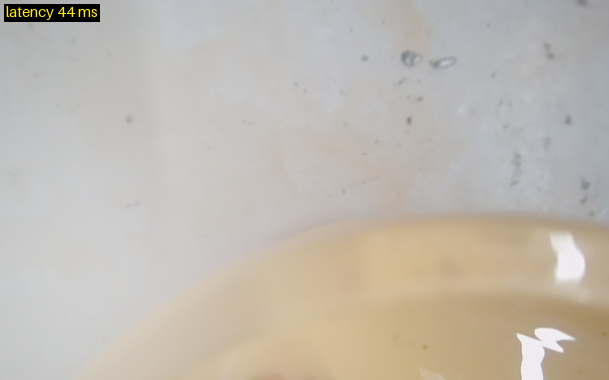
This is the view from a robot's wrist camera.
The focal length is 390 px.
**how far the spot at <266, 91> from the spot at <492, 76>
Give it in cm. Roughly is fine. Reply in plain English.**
Roughly 5 cm in a straight line.

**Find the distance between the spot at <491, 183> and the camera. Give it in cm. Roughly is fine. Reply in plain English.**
9 cm.

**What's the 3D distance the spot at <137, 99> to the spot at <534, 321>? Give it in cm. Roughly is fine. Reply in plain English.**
The distance is about 10 cm.

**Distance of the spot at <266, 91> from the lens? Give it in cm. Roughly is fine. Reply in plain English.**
9 cm from the camera.

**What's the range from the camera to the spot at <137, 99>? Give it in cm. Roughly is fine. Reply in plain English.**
Maybe 9 cm.

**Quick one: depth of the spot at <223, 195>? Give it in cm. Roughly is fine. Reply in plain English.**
Close to 9 cm.

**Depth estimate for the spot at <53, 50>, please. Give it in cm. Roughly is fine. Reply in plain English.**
Its depth is about 9 cm.

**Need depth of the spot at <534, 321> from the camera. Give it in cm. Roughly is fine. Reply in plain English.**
I'd estimate 9 cm.

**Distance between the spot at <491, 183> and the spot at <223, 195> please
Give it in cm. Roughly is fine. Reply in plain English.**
6 cm or so.

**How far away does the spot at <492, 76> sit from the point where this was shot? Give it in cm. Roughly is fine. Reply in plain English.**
About 9 cm from the camera.

